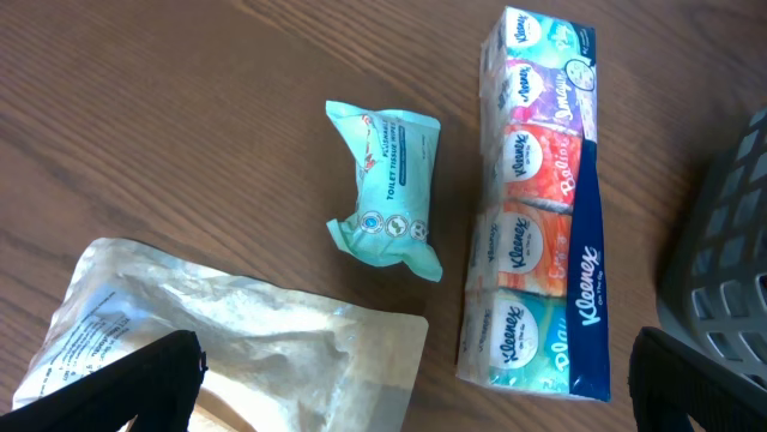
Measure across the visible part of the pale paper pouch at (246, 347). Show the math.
Real span: about 20.9 cm
Edges: (52, 322), (416, 369)
Span in pixels = sqrt((416 - 52)^2 + (369 - 322)^2) = 367 px
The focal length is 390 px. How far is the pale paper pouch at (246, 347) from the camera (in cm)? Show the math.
Depth = focal length * real span / span in pixels = 390 * 20.9 / 367 = 22.2 cm
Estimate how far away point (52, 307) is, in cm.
24.3
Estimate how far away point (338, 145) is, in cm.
29.8
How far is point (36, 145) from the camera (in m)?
0.276
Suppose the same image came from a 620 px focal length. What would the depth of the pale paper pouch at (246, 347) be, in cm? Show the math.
Depth = focal length * real span / span in pixels = 620 * 20.9 / 367 = 35.3 cm
